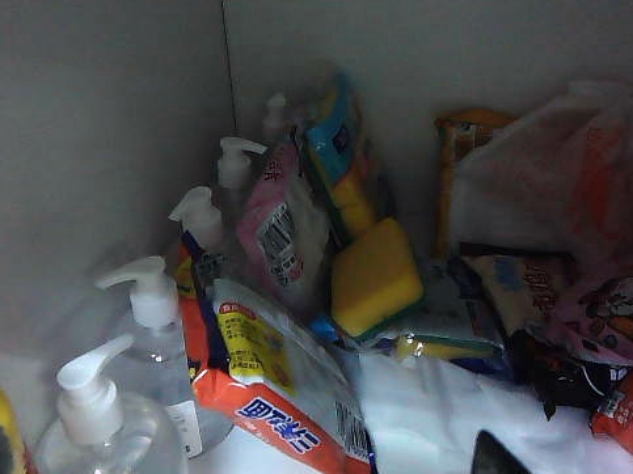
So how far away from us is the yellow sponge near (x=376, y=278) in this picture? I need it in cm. 47.2 cm.
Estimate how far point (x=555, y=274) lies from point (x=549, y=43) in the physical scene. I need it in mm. Estimated: 196 mm.
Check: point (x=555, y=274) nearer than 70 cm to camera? yes
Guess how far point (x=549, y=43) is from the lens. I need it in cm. 51.4 cm, roughly.
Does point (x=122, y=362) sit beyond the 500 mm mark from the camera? no
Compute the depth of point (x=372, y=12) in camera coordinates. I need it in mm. Point (x=372, y=12) sits about 525 mm away.
